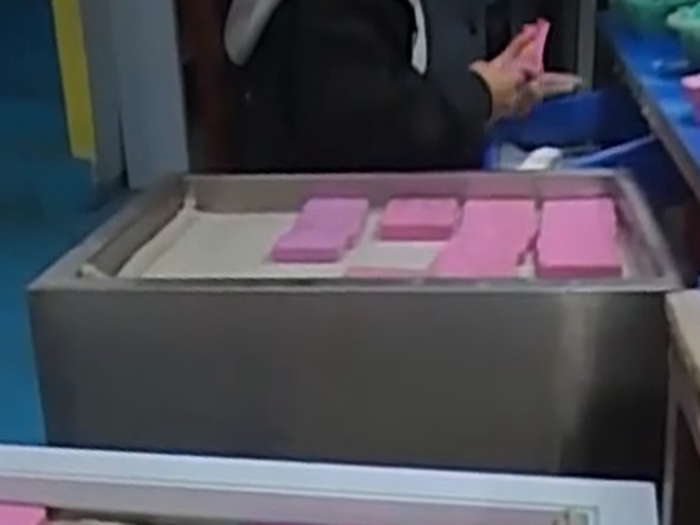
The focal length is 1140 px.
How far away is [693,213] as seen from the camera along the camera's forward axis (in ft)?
3.485

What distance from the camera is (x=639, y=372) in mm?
838

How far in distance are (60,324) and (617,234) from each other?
0.514 metres

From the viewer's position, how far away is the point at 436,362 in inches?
33.87

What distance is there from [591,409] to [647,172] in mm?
370

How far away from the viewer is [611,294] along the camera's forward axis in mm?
819

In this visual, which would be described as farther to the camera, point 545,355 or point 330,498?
point 545,355

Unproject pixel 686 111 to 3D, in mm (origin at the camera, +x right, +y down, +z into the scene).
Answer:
(286, -128, 969)

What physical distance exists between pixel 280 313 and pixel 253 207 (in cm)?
38.1

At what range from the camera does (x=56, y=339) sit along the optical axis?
0.918m

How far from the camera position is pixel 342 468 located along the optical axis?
69.1 cm

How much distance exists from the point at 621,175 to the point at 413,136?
238 mm

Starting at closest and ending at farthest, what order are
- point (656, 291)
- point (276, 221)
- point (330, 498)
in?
point (330, 498) → point (656, 291) → point (276, 221)

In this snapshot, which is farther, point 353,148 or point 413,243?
point 353,148

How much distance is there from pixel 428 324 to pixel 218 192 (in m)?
0.424

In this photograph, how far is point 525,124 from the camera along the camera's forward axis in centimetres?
150.3

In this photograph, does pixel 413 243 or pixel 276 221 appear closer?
pixel 413 243

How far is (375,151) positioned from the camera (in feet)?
4.269

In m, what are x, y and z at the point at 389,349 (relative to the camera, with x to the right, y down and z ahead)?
(0.030, 0.065, 0.855)

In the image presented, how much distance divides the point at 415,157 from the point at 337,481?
0.656 metres

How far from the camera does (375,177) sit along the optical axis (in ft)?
3.842

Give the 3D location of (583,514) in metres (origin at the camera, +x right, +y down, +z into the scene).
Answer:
(0.129, 0.139, 0.622)

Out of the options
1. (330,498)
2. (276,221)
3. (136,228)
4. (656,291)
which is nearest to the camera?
(330,498)
